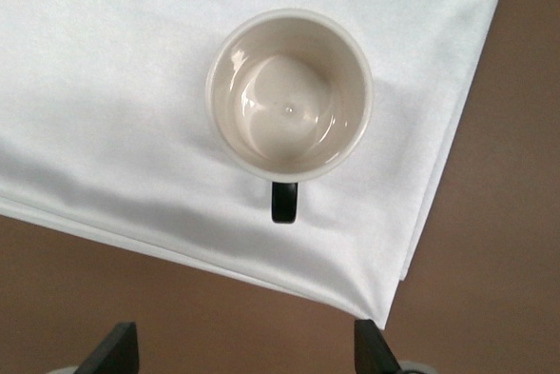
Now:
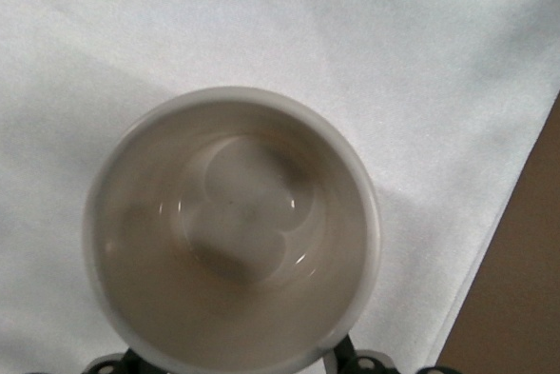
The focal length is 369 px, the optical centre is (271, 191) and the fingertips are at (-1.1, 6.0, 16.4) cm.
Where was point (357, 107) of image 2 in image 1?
[361, 13]
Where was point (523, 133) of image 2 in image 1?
[480, 9]
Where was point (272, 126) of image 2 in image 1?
[300, 41]
